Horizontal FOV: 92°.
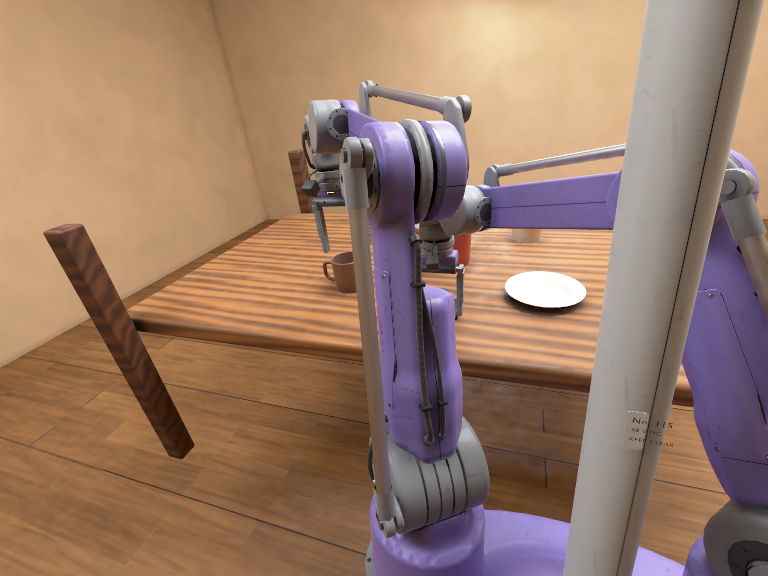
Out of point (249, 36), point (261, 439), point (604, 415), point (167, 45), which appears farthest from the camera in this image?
point (249, 36)

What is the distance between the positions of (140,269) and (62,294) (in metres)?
0.65

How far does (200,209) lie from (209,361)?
2293 mm

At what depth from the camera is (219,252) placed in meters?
4.04

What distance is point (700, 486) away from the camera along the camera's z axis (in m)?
1.31

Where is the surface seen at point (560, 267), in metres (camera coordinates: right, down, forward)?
(0.484, -0.056, 1.015)

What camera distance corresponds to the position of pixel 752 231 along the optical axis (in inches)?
10.48

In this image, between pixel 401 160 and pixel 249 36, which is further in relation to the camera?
pixel 249 36

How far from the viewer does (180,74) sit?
363.5cm

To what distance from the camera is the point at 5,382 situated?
2.33m

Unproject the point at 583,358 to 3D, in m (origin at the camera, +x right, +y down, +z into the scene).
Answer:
(0.371, 0.131, 0.688)

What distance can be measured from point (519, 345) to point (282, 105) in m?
4.32

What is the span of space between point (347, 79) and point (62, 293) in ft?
10.45

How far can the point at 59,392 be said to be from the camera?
2178 millimetres

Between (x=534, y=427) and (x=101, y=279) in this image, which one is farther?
(x=534, y=427)

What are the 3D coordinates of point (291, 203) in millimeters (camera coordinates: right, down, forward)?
(-1192, -1089, 4770)

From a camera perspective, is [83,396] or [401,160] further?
[83,396]

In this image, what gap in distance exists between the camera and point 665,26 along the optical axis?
200 millimetres

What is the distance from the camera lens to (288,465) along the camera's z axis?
157.1 cm

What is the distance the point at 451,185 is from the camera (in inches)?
13.31

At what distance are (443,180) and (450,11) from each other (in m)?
3.82

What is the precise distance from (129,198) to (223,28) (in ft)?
7.25

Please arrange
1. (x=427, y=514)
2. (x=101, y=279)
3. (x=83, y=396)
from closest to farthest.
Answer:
(x=427, y=514) → (x=101, y=279) → (x=83, y=396)
